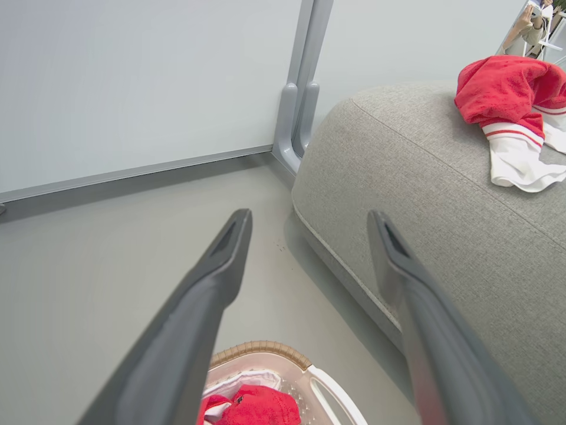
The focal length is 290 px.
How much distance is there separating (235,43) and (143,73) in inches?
6.58

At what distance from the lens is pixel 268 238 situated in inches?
23.93

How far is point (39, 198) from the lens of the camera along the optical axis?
0.567 m

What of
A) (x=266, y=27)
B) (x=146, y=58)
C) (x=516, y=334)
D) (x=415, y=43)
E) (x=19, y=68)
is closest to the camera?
(x=516, y=334)

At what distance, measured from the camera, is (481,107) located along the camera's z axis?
0.291m

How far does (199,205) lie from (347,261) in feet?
1.165

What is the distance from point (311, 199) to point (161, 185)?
1.212ft

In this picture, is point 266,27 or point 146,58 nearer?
point 146,58

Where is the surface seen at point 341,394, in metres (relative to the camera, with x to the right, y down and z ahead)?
(0.055, 0.171, 0.270)

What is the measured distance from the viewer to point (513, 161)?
28.0cm

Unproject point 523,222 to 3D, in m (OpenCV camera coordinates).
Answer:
(0.235, 0.010, 0.262)

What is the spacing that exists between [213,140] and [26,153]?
1.016 feet

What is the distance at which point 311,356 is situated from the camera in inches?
17.81

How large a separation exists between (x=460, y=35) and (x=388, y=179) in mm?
859

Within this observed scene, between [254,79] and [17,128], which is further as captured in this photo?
[254,79]

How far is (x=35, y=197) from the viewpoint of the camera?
566 mm

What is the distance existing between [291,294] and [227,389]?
23.1cm

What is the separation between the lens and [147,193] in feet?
2.073

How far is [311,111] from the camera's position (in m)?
0.722

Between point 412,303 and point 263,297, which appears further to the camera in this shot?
point 263,297

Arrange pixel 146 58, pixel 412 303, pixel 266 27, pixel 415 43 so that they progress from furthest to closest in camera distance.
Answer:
pixel 415 43 → pixel 266 27 → pixel 146 58 → pixel 412 303

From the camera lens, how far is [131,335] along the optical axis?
0.428 meters

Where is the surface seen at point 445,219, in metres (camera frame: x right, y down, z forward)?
(0.177, 0.008, 0.302)
